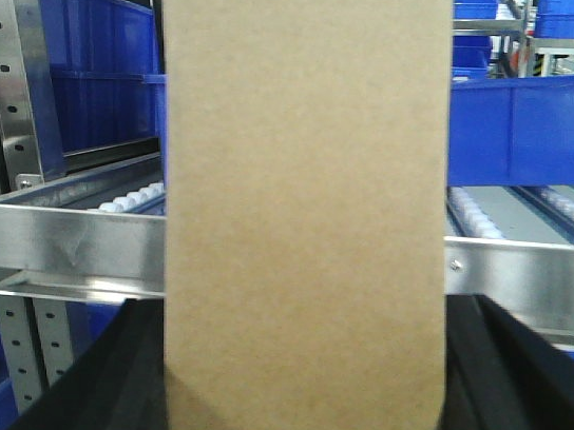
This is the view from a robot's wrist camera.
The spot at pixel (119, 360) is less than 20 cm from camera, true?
yep
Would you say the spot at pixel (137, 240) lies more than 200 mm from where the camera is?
yep
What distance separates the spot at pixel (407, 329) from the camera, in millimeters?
Estimated at 88 mm.
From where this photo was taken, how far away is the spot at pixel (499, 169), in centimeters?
87.1 cm from the camera.
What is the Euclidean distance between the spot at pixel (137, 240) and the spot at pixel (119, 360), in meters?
About 0.454 m apart.
